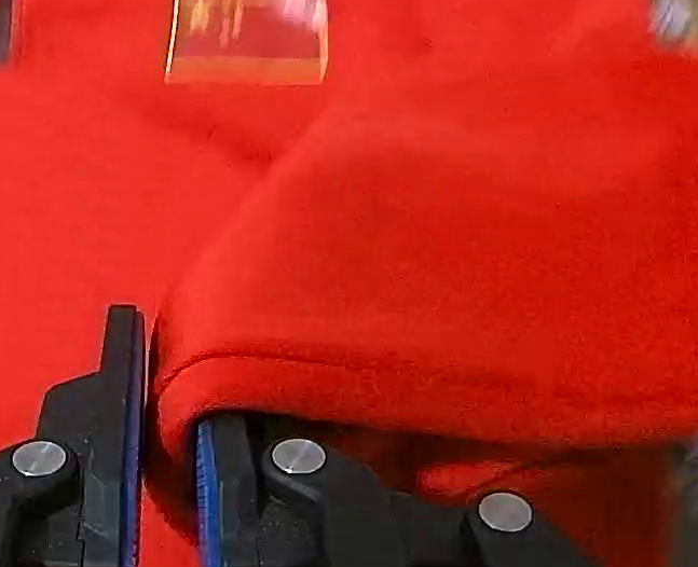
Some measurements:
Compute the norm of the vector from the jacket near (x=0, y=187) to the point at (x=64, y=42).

Just about 0.066 m.

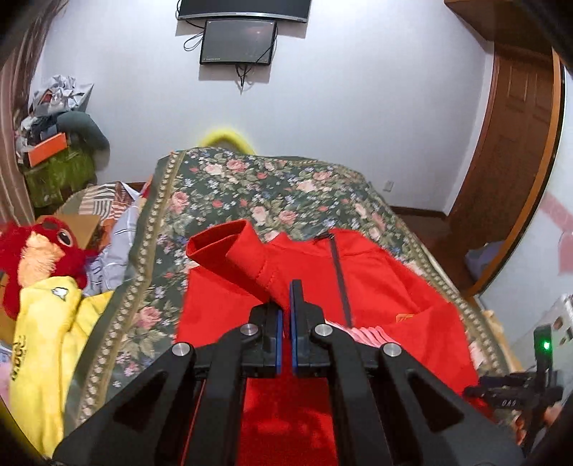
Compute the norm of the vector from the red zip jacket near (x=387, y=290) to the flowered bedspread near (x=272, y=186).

Just about 0.397 m.

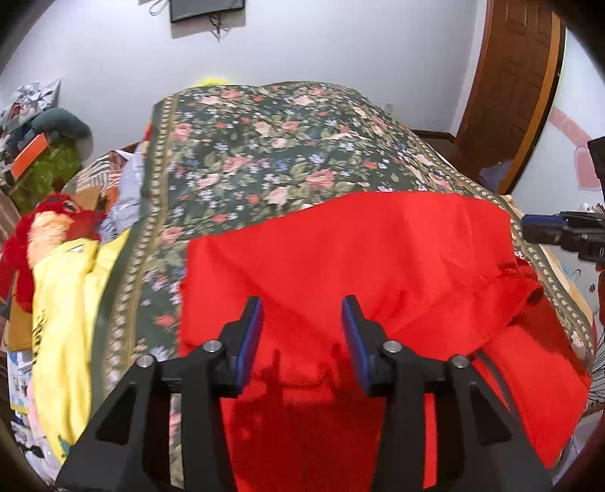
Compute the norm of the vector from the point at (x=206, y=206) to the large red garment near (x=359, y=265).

Just about 0.270 m.

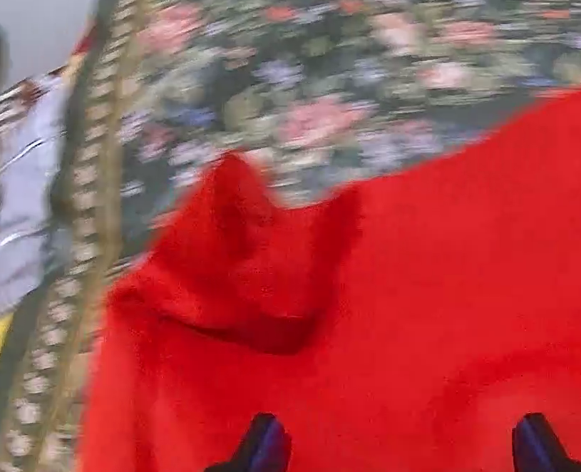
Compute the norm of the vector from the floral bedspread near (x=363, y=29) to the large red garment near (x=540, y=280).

Just about 0.281 m.

